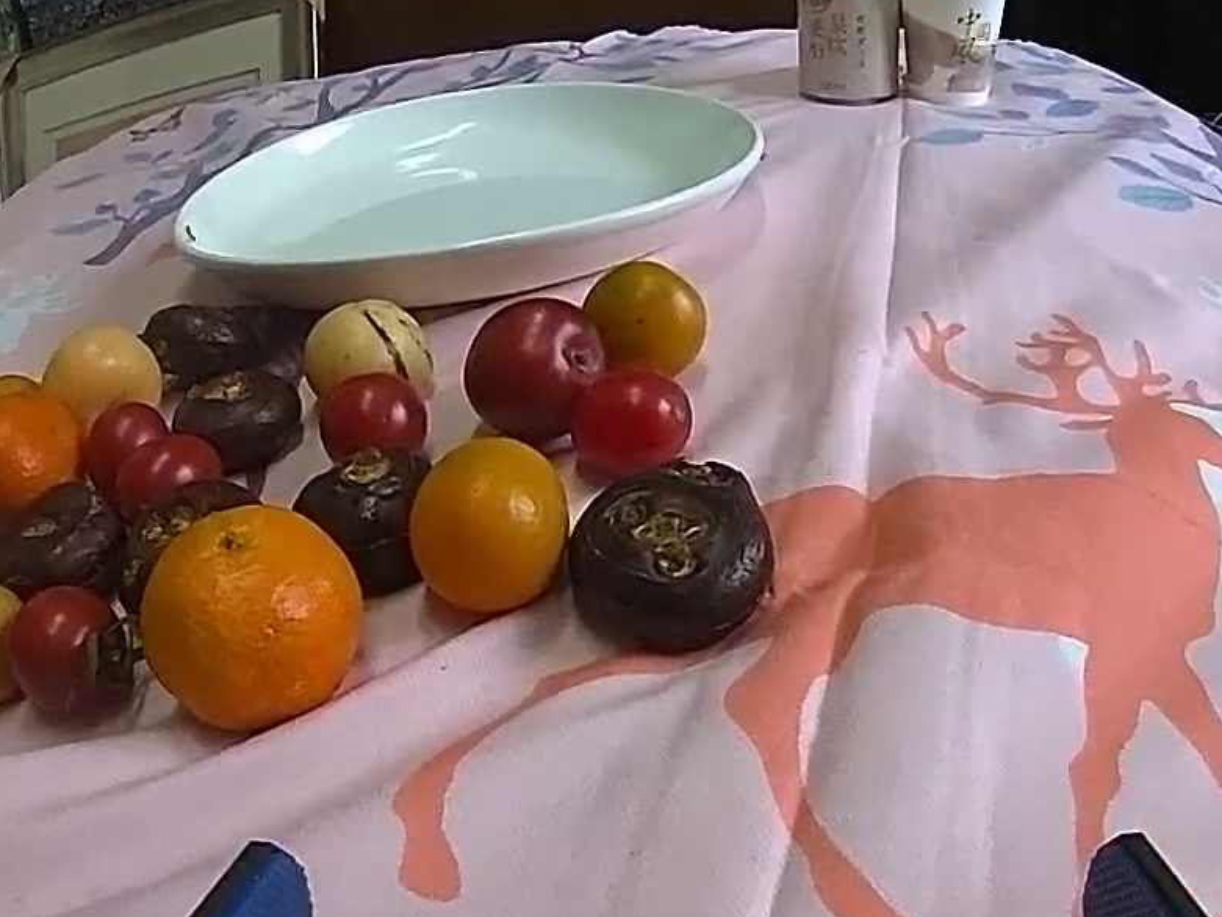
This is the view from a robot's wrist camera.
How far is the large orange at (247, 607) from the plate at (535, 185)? 12.6 inches
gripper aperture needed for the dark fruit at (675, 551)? 1.7 inches
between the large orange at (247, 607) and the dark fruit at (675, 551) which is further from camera the dark fruit
